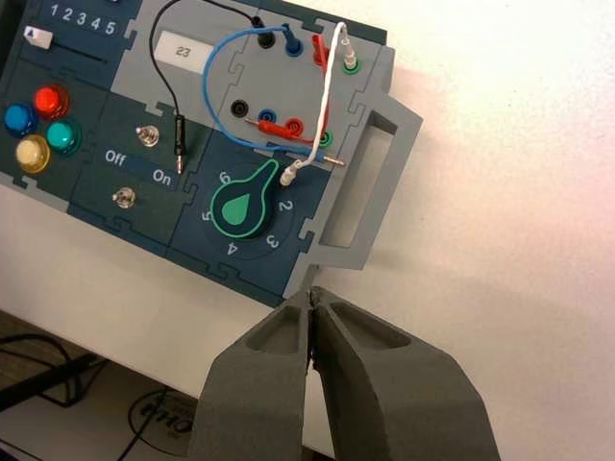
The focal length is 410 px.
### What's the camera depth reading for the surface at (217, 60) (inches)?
approx. 12.6 in

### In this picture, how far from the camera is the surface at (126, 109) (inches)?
approx. 13.1 in

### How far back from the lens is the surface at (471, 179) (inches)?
approx. 14.4 in

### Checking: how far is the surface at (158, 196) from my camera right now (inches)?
approx. 12.9 in

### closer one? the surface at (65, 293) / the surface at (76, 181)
the surface at (76, 181)

